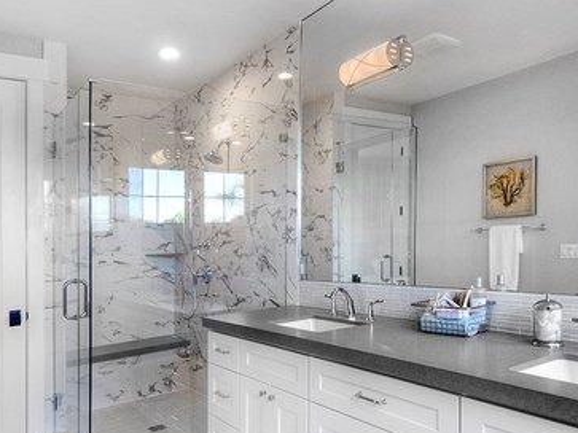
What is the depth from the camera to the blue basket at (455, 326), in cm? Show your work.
Opposite edges: (418, 325), (484, 325)
True size parallel to the image plane: about 24.8 cm
Apparent size = 484 - 418 = 66 px
Focal length: about 490 px
Distance = focal length * true size / apparent size = 490 * 24.8 / 66 = 184.1 cm
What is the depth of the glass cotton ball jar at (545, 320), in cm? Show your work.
Opposite edges: (547, 295), (547, 346)
True size parallel to the image plane: about 17.3 cm
Apparent size = 346 - 295 = 51 px
Distance = focal length * true size / apparent size = 490 * 17.3 / 51 = 166.2 cm
